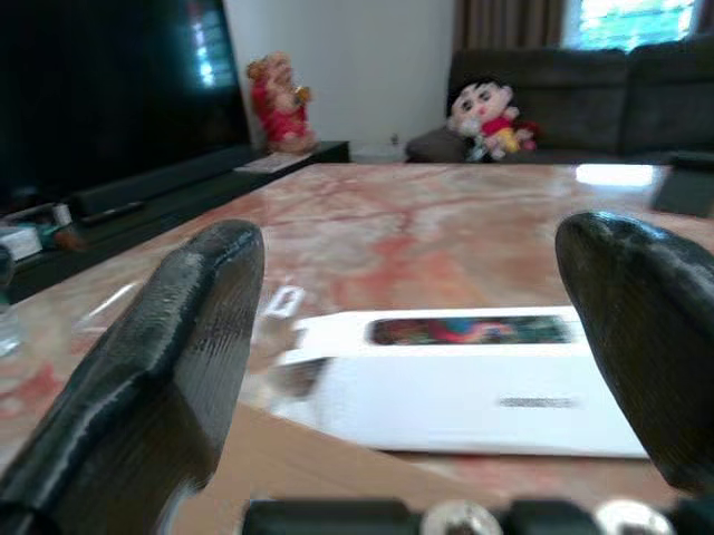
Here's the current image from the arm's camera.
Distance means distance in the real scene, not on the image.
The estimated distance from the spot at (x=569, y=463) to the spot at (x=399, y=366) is 10.4 centimetres.
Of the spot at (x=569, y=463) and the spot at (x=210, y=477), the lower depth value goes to the spot at (x=210, y=477).
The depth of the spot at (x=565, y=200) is 62.3 centimetres.
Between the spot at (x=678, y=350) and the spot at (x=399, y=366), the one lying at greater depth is the spot at (x=399, y=366).
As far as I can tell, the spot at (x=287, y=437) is 25.4 centimetres from the camera.
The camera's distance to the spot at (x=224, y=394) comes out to 7.5 centimetres.
